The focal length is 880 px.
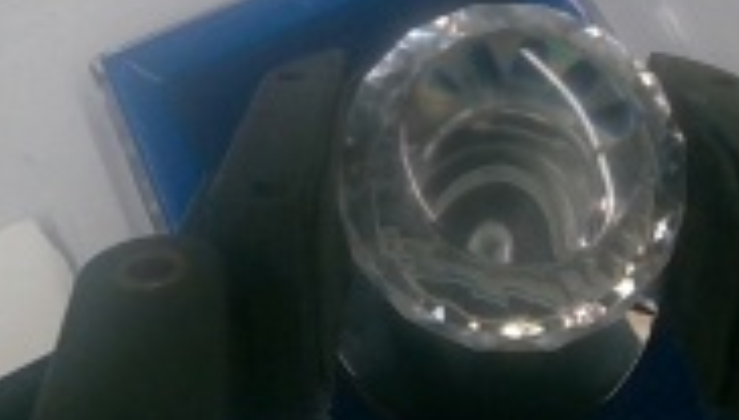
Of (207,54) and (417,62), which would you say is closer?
(417,62)

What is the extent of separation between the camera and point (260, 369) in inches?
3.23

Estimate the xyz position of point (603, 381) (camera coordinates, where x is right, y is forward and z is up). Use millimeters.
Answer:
(27, 100, -19)

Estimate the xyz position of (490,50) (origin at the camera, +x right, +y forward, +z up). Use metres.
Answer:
(0.013, 0.095, 0.018)

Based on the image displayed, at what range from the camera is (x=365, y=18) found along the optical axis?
15.9cm

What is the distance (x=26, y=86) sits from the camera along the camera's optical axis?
0.17m

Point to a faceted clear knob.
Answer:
[510, 159]

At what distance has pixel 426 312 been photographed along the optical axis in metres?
0.09

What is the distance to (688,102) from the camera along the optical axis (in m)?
0.09

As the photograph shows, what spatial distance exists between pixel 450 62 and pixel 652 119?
22mm

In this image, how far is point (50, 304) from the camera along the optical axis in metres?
0.16

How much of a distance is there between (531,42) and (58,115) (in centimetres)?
11.0

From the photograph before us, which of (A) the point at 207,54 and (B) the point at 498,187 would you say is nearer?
(B) the point at 498,187

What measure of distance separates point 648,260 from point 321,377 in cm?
3.4

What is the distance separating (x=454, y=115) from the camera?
97 mm

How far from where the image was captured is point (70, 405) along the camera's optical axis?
6.2 centimetres

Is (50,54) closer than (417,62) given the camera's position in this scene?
No
